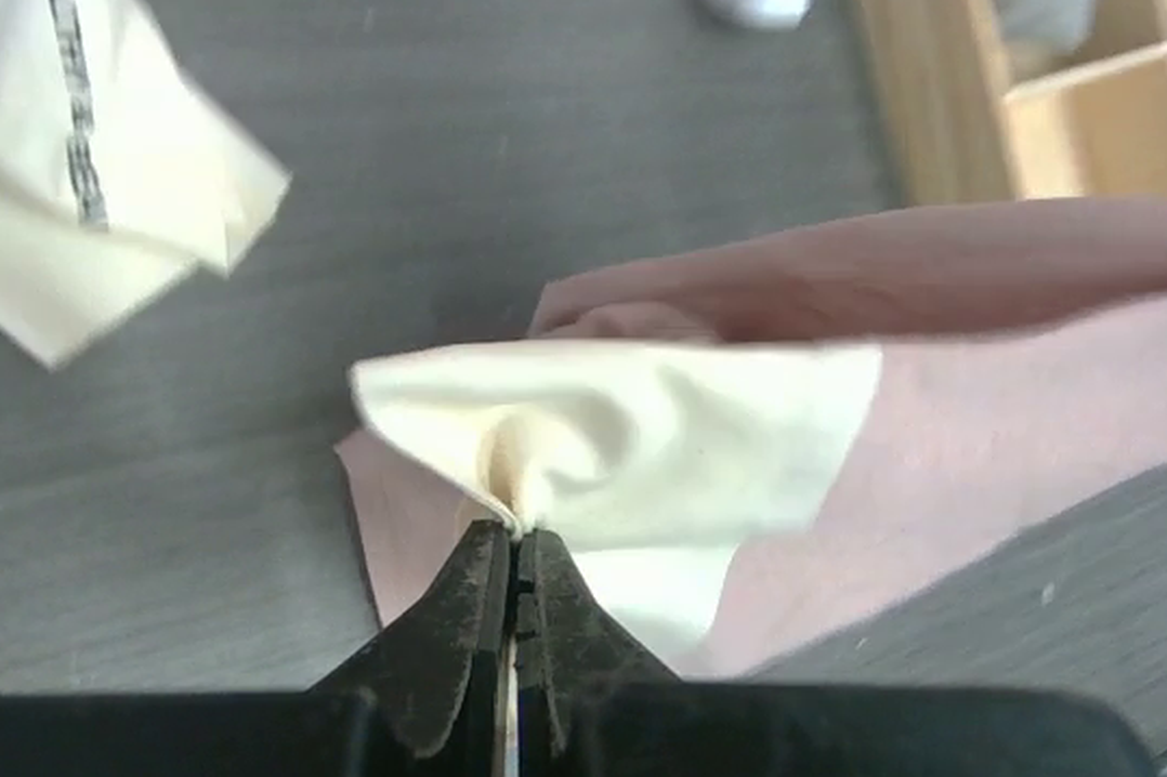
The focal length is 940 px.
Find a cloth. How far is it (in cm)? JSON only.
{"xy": [1152, 377], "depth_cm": 14.8}
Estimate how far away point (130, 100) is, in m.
0.23
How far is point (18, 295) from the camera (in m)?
0.23
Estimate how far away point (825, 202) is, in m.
0.35
